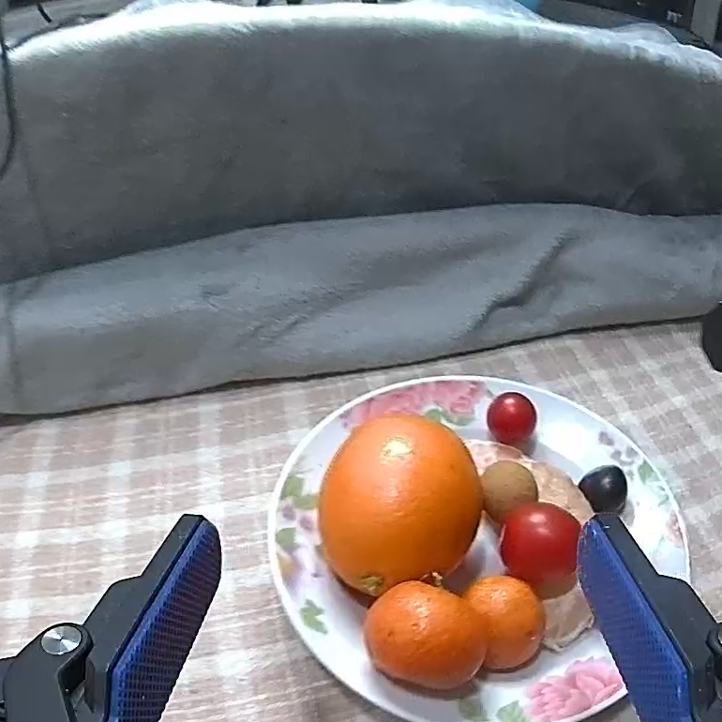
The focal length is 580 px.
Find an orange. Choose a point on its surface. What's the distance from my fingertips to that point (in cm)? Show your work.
Where the fingertips would meet: at (399, 518), depth ~ 13.1 cm
Orange: at (402, 497), depth ~ 19.9 cm
Ahead = object depth - fingertip depth = 19.9 - 13.1 = 6.8 cm
Right of the fingertips ~ 0.1 cm
Down from the fingertips ~ 1.1 cm
Straight-line distance = sqrt(ahead**2 + right**2 + down**2) = sqrt(6.8**2 + 0.1**2 + 1.1**2) = 6.9 cm
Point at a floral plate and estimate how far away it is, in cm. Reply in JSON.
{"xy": [564, 687], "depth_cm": 17.9}
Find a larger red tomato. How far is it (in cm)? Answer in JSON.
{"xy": [538, 543], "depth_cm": 20.1}
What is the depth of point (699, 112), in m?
0.369
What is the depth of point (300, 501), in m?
0.235
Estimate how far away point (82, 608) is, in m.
0.209
